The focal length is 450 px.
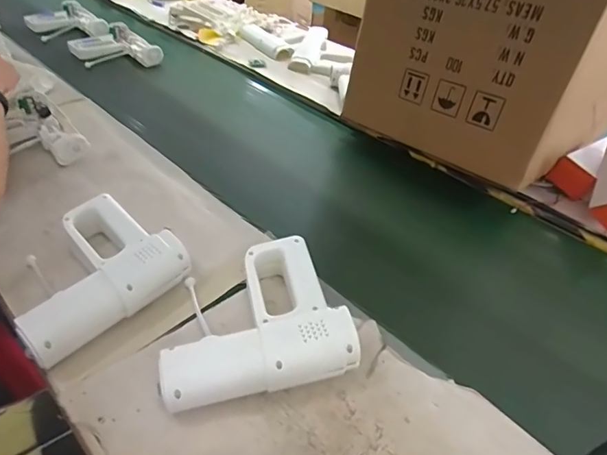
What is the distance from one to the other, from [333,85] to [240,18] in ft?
1.858

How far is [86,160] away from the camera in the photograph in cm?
79.6

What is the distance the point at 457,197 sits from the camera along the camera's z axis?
92.1 centimetres

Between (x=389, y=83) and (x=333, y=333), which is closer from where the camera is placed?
(x=333, y=333)

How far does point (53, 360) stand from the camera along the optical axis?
1.548 ft

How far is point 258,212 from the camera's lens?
128.3cm

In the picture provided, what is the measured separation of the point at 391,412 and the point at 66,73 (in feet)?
4.218

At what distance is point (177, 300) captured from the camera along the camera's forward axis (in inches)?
22.47

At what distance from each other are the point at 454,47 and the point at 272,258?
471 mm

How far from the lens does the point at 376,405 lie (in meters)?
0.494

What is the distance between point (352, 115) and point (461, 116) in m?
0.228

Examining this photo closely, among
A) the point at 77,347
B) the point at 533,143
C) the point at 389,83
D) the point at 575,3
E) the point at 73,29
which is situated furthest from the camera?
the point at 73,29

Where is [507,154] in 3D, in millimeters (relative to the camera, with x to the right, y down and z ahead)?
(322, -117, 762)

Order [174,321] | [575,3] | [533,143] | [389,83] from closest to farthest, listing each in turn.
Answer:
1. [174,321]
2. [575,3]
3. [533,143]
4. [389,83]

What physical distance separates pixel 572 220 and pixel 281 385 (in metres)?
0.629

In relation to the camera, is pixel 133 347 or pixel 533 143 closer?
pixel 133 347

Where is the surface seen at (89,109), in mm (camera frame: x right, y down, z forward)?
(-450, -247, 901)

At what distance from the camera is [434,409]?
49.7 cm

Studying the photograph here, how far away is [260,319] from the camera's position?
19.84 inches

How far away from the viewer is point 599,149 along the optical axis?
0.864m

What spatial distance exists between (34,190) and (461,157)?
29.23 inches

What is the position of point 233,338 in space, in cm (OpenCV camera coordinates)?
(-7.7, 12.1, 48.1)

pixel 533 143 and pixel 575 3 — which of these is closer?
pixel 575 3
